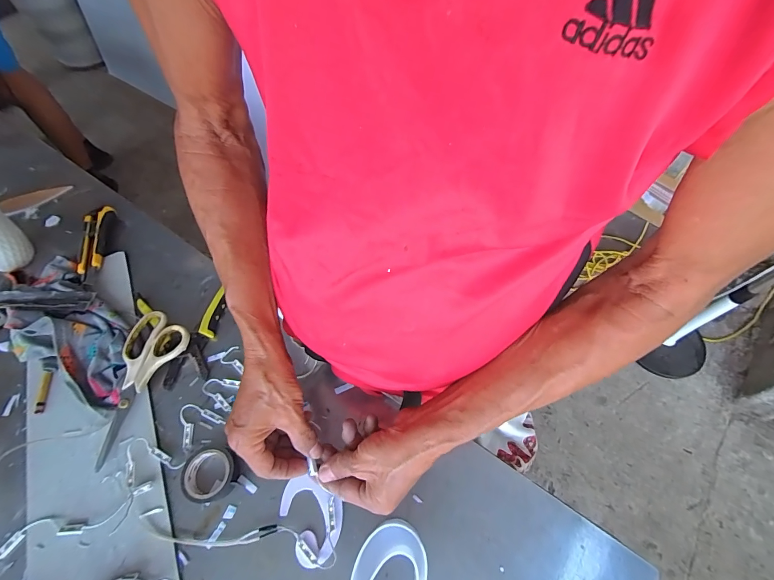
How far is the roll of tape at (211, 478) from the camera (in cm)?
38.9
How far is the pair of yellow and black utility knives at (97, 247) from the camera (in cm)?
55.3
